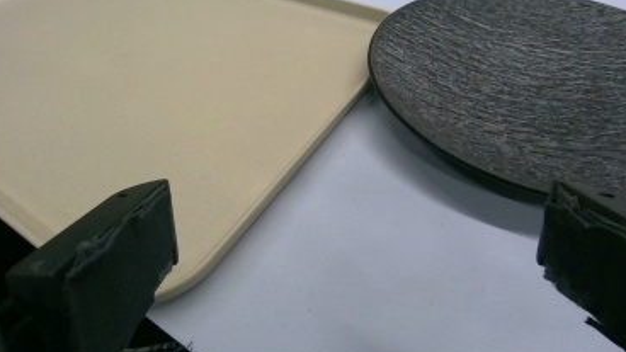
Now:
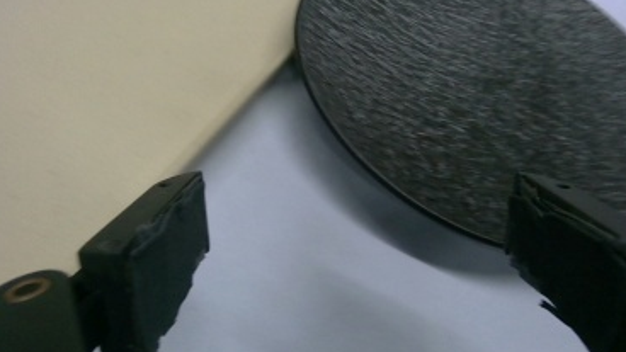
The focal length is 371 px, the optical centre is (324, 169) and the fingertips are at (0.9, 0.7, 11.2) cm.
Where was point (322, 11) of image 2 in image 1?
[389, 50]
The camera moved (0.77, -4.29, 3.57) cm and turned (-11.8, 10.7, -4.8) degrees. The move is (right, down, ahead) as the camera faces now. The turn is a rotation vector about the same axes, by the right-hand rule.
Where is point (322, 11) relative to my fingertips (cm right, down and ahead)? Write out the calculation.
In image 1: (389, 50)
Lens distortion: small
Without the rotation = (389, 50) rotated by (11.8, -10.7, 4.8) degrees = (335, -35)
Disparity in y = -35 - 11 = -46 px
Pixels from centre = -35 - 169 = -204 px
Depth = (focal length × move down - pixels from centre × move ahead) / disparity = (371 × (-4.29) - (-204) × 3.57) / (-46) = (-1591.59 - (-728.28)) / (-46) = -863.31 / (-46) = 18.8 cm
Right of the camera = (x - centre x) × depth / focal length = (322 - 324) × 18.8 / 371 = -0.1 cm
Down from the camera = (y - centre y) × depth / focal length = (11 - 169) × 18.8 / 371 = -8.0 cm
Offset = (right, down, depth) - fingertips = (-0.1, -8.0, 18.8) - (0.9, 0.7, 11.2) = (-1.0, -8.7, 7.6) cm
Between the fingers? no
